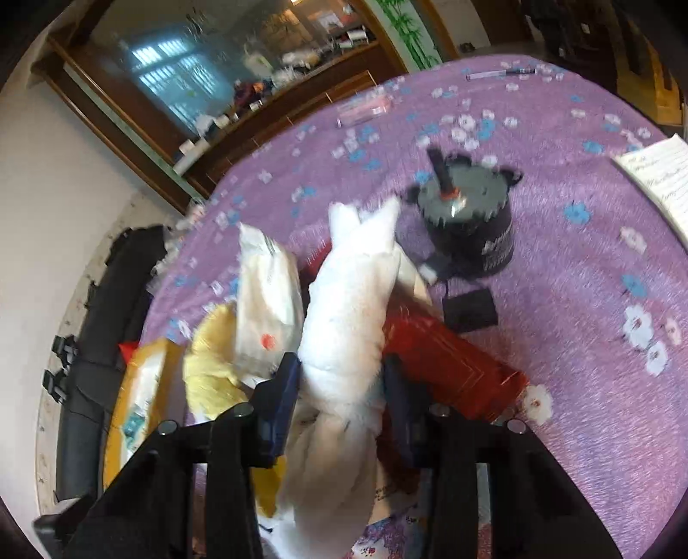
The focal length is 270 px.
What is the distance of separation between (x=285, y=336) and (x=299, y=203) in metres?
0.225

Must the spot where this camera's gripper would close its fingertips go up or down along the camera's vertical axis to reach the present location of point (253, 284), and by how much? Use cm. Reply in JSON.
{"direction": "up", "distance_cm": 4.1}

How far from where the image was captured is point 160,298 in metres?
0.420

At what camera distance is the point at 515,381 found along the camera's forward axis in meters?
0.098

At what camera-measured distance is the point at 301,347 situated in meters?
0.115

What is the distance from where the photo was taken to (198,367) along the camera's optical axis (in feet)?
0.534

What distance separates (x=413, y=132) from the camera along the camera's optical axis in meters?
0.288

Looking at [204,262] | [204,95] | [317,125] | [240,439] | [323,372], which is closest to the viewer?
[240,439]

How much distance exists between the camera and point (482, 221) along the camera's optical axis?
0.385ft

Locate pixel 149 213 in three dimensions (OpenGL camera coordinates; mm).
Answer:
(-1259, 519, -1365)

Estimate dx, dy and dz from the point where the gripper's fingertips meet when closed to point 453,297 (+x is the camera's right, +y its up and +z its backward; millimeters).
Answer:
(66, 33, -19)

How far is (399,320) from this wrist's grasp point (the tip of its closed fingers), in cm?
3.9

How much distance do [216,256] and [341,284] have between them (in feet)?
1.096

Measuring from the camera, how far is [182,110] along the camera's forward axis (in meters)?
1.040

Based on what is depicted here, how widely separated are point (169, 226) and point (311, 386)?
4.548 feet

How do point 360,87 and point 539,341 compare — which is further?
point 360,87

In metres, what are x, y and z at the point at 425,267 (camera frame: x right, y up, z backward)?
(0.052, 0.015, -0.158)

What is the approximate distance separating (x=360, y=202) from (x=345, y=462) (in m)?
0.227

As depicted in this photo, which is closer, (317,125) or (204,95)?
(317,125)

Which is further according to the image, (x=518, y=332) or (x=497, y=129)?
(x=497, y=129)

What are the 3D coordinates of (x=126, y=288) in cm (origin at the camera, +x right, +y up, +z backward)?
(-104.7, 1.5, -98.9)

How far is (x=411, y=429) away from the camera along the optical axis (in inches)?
2.78

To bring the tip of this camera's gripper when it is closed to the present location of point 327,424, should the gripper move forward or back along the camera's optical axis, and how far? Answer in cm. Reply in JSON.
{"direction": "back", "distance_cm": 3.1}

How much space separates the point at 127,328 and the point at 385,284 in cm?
130.1

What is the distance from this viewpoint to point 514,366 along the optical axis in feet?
0.378

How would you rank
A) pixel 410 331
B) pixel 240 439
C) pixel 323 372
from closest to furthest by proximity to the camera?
1. pixel 240 439
2. pixel 323 372
3. pixel 410 331

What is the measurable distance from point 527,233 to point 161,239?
154.4cm
